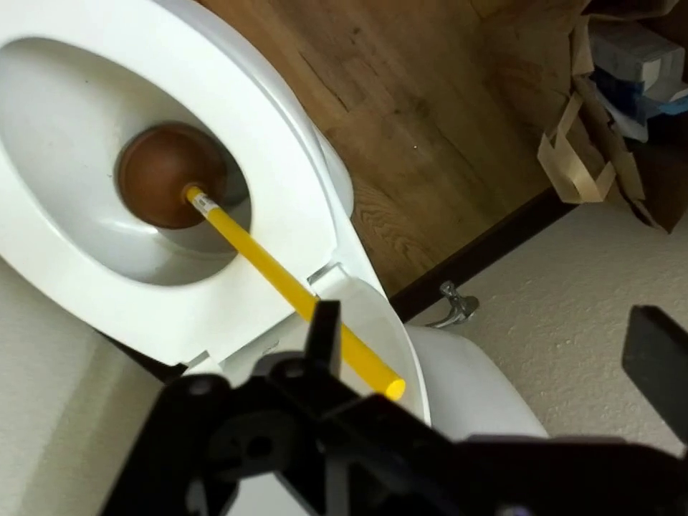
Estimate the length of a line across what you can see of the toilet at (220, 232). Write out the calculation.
True span ≈ 45.5 cm
Opposite edges: (97, 329), (331, 146)
Apparent span = sqrt((331 - 97)^2 + (329 - 146)^2) = 297 px
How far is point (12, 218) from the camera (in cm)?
57.6
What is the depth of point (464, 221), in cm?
101.8
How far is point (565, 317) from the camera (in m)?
0.763
